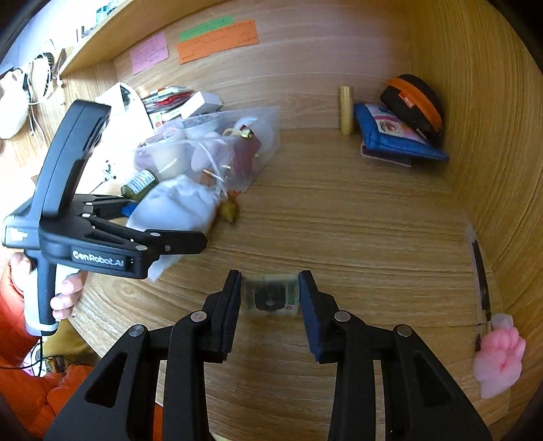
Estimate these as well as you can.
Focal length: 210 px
**Question:** the depth at the spot at pixel <388, 122>? Answer in a sentence.
**Answer:** The camera sees the spot at pixel <388, 122> at a depth of 23 centimetres.

**Question:** The blue pouch located at <397, 138> — depth? Answer in a sentence.
**Answer:** In this image, the depth of the blue pouch located at <397, 138> is roughly 21 centimetres.

**Question:** How far off is the cream tube located at <345, 109> from whoever took this picture? Answer in a sentence.
**Answer:** The cream tube located at <345, 109> is at a depth of 32 centimetres.

**Question:** From the cream tube located at <345, 109>, how far is the blue pouch located at <397, 138>? Answer in a sentence.
**Answer:** In the real scene, the cream tube located at <345, 109> and the blue pouch located at <397, 138> are separated by 15 centimetres, point to point.

**Question:** Which of the spot at pixel <278, 404> and the spot at pixel <231, 264> is at the front, depth-wise? Answer in a sentence.
**Answer:** Depth-wise, of the spot at pixel <278, 404> and the spot at pixel <231, 264>, the nearer is the spot at pixel <278, 404>.

**Question:** camera-to-spot at pixel <256, 77> minus camera-to-wooden desk located at <356, 230>? Answer in a sentence.
**Answer:** Behind the wooden desk located at <356, 230>, at a greater camera distance, sits the spot at pixel <256, 77>, by 20 centimetres.

**Question:** Identify the one closer to the camera: the orange zip located at <416, 99> or the spot at pixel <199, 325>. Answer in a sentence.
**Answer:** Of the orange zip located at <416, 99> and the spot at pixel <199, 325>, the shallower in depth is the spot at pixel <199, 325>.

